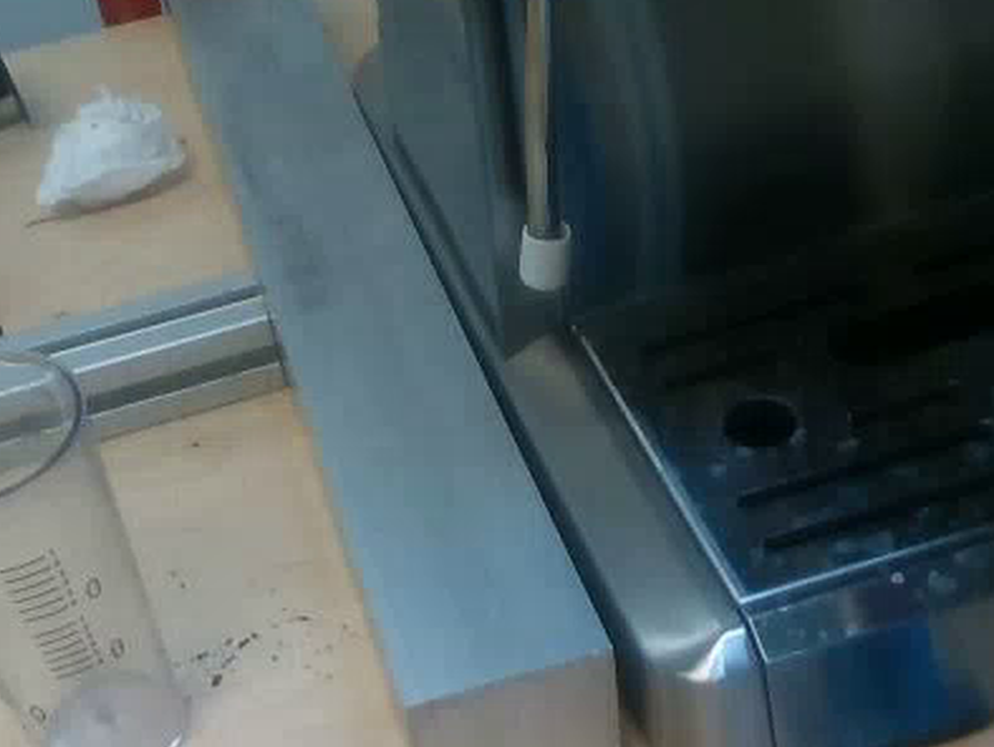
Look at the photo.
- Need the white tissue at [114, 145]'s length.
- Physically, the white tissue at [114, 145] is about 54 millimeters in length.
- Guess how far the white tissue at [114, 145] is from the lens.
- Looking through the camera, the white tissue at [114, 145] is about 590 millimeters away.
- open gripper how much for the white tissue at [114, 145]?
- The white tissue at [114, 145] is approximately 35 millimeters in width.
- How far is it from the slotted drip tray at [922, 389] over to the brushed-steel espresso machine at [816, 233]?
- The 3D distance between the slotted drip tray at [922, 389] and the brushed-steel espresso machine at [816, 233] comes to 66 millimeters.
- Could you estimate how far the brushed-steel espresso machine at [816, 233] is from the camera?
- The camera sees the brushed-steel espresso machine at [816, 233] at a depth of 433 millimeters.
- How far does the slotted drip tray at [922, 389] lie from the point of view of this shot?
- From the lens, the slotted drip tray at [922, 389] is about 393 millimeters away.
